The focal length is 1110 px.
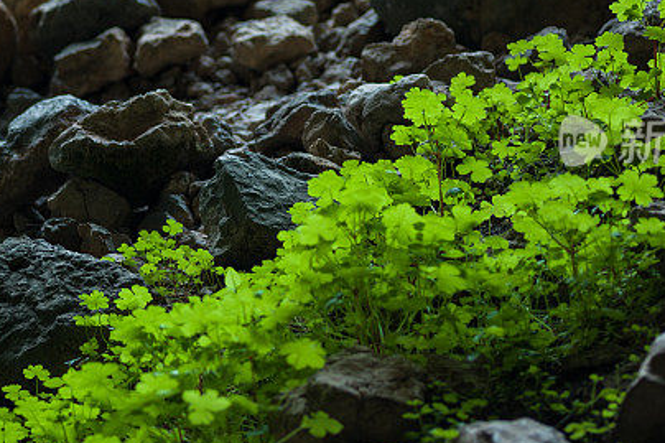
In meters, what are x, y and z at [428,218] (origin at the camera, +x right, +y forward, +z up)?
(0.32, 3.71, 0.01)

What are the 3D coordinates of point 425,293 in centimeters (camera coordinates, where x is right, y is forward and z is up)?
(31, 373, -24)

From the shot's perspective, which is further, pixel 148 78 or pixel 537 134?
pixel 148 78

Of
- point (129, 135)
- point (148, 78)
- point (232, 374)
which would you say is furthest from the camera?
point (148, 78)

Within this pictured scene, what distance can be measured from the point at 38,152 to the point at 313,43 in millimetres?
1818

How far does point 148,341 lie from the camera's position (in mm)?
3841

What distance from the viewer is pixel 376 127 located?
5.30 meters

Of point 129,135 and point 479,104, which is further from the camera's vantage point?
point 129,135

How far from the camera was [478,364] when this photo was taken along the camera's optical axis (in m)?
3.82

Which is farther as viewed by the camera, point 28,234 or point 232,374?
point 28,234

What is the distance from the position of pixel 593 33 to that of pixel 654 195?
2430 millimetres

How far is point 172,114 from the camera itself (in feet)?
18.2

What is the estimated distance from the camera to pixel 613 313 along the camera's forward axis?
373 centimetres

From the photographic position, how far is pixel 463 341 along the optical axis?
12.4 feet

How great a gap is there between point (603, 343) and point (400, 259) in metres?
0.73

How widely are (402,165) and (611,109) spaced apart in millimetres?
802

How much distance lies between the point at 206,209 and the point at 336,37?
6.88ft

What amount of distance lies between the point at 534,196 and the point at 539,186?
0.04 m

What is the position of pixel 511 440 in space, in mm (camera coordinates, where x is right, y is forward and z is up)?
(497, 3202, -609)

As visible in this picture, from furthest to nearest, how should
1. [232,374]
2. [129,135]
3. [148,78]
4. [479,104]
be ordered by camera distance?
[148,78], [129,135], [479,104], [232,374]

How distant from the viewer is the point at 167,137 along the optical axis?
541 cm

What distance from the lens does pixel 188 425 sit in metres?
3.66

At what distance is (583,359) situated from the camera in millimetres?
3754
